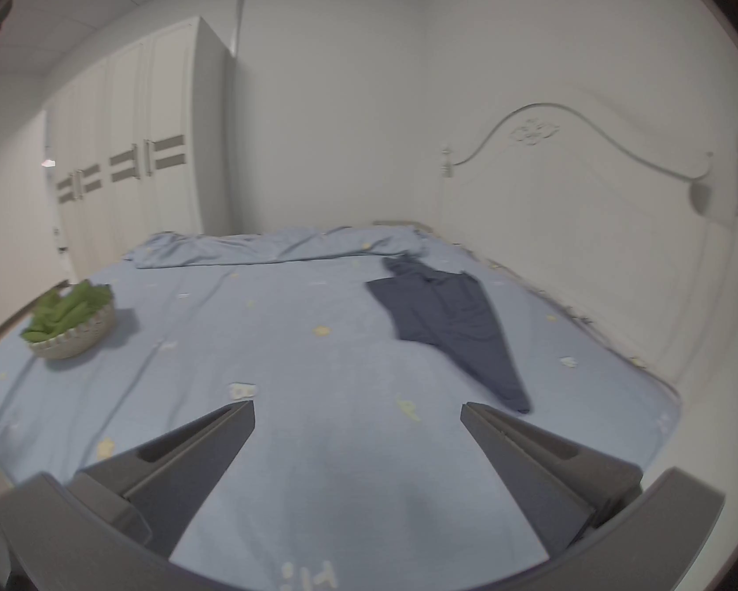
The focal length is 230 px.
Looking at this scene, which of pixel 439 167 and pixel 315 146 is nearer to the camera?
pixel 439 167

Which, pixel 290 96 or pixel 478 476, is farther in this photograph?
pixel 290 96

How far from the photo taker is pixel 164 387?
0.836 ft

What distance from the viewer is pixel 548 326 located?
482 mm

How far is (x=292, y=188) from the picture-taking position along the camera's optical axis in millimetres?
1657

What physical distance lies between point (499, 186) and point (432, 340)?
79.7 centimetres

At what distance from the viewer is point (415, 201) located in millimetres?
1858

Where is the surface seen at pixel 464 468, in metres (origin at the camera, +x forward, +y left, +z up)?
(0.205, -0.108, -0.190)

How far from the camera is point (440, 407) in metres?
0.29

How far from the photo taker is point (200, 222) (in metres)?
1.19

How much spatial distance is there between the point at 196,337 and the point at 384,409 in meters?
0.38

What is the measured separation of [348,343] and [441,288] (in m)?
0.35

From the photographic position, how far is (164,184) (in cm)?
102.4

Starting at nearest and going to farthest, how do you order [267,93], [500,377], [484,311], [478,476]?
[478,476] → [500,377] → [484,311] → [267,93]

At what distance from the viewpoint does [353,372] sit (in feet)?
1.13

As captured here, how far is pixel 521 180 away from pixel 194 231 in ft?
5.80

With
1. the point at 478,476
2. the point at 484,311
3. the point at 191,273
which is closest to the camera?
the point at 478,476

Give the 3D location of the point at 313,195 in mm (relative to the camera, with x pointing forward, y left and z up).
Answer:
(1711, 439, 809)

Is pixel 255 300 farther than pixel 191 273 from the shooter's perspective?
No

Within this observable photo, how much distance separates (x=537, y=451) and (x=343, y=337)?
0.39 metres

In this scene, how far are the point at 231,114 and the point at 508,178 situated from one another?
1945 millimetres

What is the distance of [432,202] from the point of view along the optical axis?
1495 mm

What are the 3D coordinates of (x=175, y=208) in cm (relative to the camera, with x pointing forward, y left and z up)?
(111.1, 123.6, 56.5)
